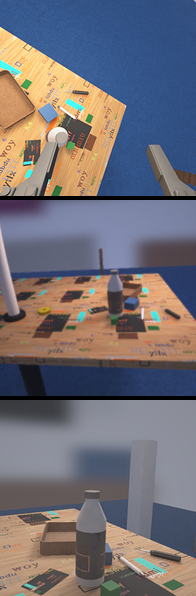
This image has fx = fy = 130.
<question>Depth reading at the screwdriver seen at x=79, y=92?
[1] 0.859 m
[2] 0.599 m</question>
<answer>2</answer>
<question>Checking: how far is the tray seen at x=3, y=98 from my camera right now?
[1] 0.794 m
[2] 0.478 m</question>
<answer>2</answer>
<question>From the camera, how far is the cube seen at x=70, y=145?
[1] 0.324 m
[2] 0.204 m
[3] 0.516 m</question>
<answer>3</answer>
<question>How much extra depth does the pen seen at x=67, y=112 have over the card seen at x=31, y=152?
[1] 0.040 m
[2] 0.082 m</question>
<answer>2</answer>
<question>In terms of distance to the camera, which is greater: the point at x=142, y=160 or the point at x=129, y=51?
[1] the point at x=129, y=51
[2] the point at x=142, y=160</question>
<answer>1</answer>
